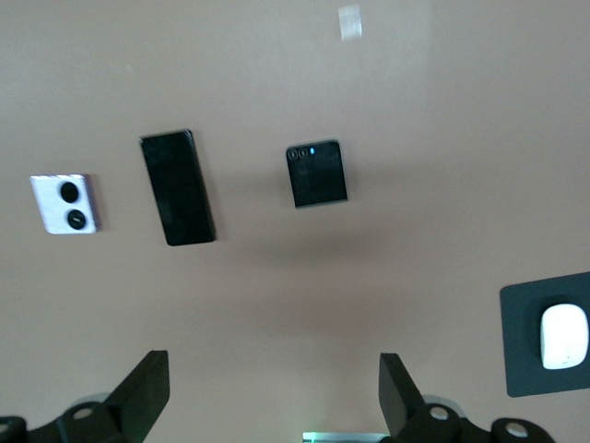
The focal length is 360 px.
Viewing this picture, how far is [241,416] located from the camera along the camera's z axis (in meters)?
0.62

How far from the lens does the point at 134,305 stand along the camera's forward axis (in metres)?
0.56

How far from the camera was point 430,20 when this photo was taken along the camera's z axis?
407mm

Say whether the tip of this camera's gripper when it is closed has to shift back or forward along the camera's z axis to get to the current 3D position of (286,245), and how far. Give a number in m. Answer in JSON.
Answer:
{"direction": "forward", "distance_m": 0.346}

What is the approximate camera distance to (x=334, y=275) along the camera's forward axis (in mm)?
520

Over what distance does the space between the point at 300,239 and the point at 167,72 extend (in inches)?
10.92

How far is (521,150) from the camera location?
17.56 inches

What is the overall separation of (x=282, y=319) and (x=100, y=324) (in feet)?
0.98

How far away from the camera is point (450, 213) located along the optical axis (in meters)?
0.48

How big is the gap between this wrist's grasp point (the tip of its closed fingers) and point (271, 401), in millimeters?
501

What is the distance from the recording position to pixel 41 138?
0.49 meters

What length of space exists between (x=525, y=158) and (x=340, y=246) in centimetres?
26.1

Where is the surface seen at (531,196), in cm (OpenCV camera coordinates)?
(30.6, -3.8, 46.4)

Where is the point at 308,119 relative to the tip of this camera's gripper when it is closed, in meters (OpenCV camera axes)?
(0.024, -0.197, 0.289)

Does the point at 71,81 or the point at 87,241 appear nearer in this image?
the point at 71,81

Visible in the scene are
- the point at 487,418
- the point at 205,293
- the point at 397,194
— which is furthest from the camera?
the point at 487,418

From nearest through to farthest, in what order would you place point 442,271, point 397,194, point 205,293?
point 397,194 → point 442,271 → point 205,293

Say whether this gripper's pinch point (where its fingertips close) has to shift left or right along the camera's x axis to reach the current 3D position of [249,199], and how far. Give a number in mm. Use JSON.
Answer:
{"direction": "left", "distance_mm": 57}

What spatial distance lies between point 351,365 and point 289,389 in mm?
115

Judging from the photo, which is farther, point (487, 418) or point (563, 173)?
point (487, 418)

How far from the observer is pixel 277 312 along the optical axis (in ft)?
1.79

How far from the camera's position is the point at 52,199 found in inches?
19.68

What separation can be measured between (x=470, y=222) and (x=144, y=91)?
463 mm

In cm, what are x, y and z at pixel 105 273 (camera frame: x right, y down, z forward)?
(-29.7, 7.4, 54.7)

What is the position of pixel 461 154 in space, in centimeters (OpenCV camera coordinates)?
(20.8, -9.0, 45.3)

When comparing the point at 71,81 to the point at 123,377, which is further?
the point at 123,377

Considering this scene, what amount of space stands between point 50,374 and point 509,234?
2.537ft
